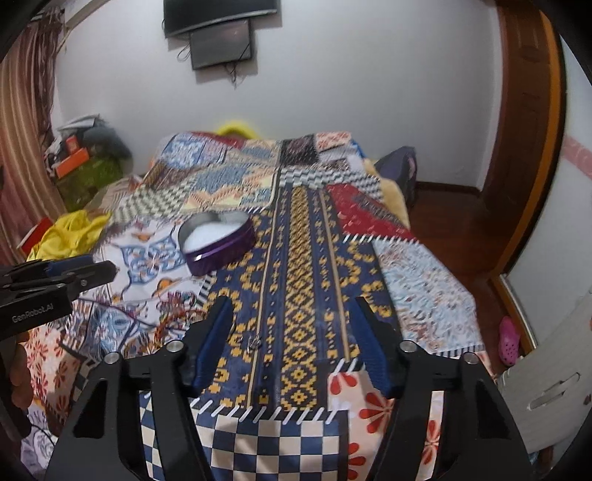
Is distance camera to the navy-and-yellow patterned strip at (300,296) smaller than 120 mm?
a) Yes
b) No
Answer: b) No
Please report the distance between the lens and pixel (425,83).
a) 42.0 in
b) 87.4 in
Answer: a) 42.0 in
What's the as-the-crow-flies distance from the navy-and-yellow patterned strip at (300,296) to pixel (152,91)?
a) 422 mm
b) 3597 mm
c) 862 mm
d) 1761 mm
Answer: d) 1761 mm
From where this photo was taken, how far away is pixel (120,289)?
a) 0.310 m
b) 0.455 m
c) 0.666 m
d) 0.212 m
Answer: d) 0.212 m
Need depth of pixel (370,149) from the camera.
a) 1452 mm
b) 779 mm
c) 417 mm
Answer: a) 1452 mm
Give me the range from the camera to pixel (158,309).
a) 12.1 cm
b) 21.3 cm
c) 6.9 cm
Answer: b) 21.3 cm
